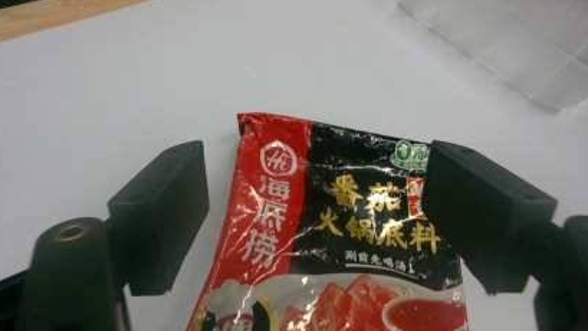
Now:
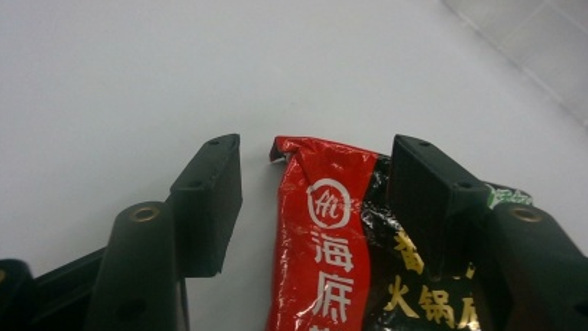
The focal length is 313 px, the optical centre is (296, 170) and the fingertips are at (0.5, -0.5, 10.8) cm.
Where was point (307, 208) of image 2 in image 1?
[260, 162]
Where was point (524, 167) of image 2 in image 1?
[464, 133]
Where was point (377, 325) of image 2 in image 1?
[308, 238]
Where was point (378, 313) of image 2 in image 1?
[310, 230]
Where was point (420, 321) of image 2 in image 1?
[344, 238]
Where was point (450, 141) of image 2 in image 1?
[396, 115]
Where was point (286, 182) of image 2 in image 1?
[244, 143]
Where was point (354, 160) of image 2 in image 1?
[296, 127]
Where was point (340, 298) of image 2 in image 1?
[276, 215]
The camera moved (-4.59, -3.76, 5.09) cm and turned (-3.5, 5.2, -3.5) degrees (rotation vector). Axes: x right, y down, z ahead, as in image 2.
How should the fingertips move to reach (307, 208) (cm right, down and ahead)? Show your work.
In image 1: (260, 162)
Lens distortion: small
Corrected for the turn = (260, 162) rotated by (3.5, -5.2, 3.5) degrees = (232, 139)
Shift in x = 232 - 307 = -75 px
Pixels from centre = 232 - 296 = -64 px
Depth = (focal length * move right - pixels from centre * move ahead) / shift = (313 * (-4.59) - (-64) * 5.09) / (-75) = (-1436.67 - (-325.76)) / (-75) = -1110.91 / (-75) = 14.8 cm
Right of the camera = (x - centre x) * depth / focal length = (307 - 296) * 14.8 / 313 = 0.5 cm
Down from the camera = (y - centre y) * depth / focal length = (208 - 170) * 14.8 / 313 = 1.8 cm
From the fingertips = (right, down, depth) - fingertips = (0.5, 1.8, 14.8) - (0.5, -0.5, 10.8) = (0.0, 2.3, 4.0) cm
If I closed now, would that point be between the fingertips? no
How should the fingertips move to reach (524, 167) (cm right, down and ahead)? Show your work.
In image 1: (464, 133)
Lens distortion: small
Corrected for the turn = (464, 133) rotated by (3.5, -5.2, 3.5) degrees = (433, 125)
Shift in x = 433 - 524 = -91 px
Pixels from centre = 433 - 296 = 137 px
Depth = (focal length * move right - pixels from centre * move ahead) / shift = (313 * (-4.59) - 137 * 5.09) / (-91) = (-1436.67 - 697.33) / (-91) = -2134 / (-91) = 23.5 cm
Right of the camera: about 17.3 cm
Down from the camera: about -0.2 cm
From the fingertips = (right, down, depth) - fingertips = (17.3, -0.2, 23.5) - (0.5, -0.5, 10.8) = (16.8, 0.3, 12.7) cm
If I closed now, would that point be between the fingertips? no
